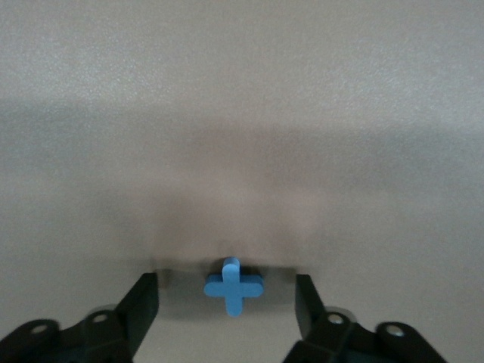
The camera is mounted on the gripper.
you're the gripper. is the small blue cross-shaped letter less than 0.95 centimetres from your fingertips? No
